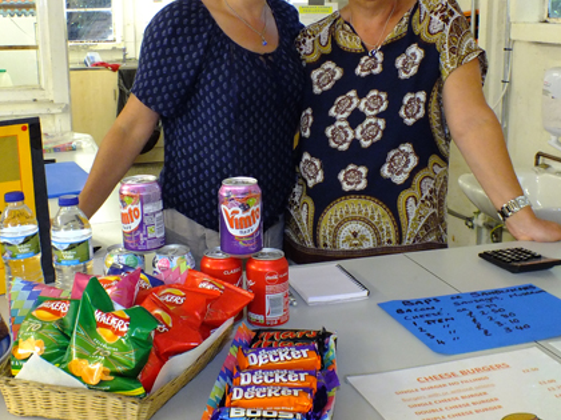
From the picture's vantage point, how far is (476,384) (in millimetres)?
1076

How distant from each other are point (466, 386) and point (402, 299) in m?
0.35

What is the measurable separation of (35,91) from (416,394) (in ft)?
8.29

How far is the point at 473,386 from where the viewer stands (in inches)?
42.2

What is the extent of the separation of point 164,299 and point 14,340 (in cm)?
24

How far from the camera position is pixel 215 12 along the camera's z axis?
1.72 metres

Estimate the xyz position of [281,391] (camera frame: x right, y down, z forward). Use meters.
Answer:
(0.00, 0.23, 0.95)

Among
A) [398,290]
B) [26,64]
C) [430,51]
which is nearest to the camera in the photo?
[398,290]

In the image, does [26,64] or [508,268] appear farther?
[26,64]

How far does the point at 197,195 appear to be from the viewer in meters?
1.76

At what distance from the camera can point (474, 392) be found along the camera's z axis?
1.05 m

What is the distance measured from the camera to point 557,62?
107 inches

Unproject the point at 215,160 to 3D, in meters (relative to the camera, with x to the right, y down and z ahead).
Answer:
(-0.15, -0.12, 1.71)

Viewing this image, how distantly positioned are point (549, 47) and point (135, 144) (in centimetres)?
177

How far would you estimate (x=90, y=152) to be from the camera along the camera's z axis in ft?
9.69

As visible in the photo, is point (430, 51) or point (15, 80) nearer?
point (430, 51)

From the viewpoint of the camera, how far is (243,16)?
1752mm

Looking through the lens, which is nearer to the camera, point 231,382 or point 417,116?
point 231,382

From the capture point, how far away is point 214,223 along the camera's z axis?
1.78m

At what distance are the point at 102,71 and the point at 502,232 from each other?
13.3 ft

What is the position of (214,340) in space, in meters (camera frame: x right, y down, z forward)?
(-0.10, 0.20, 1.10)

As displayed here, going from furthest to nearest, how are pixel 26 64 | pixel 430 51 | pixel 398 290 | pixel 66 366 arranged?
pixel 26 64 > pixel 430 51 > pixel 398 290 > pixel 66 366

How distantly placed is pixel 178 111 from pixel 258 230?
1.80ft
